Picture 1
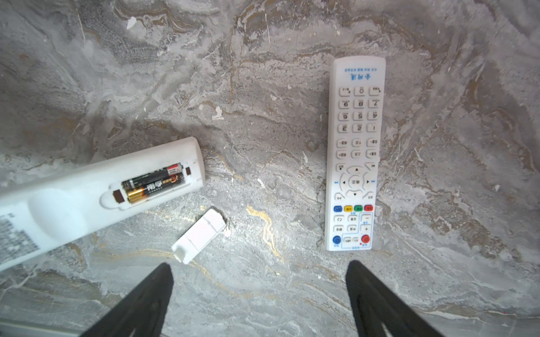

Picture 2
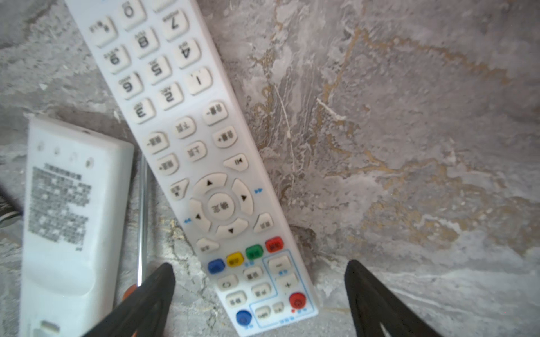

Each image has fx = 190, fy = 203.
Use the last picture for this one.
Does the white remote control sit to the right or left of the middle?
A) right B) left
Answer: B
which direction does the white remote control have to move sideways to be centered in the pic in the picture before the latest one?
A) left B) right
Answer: A
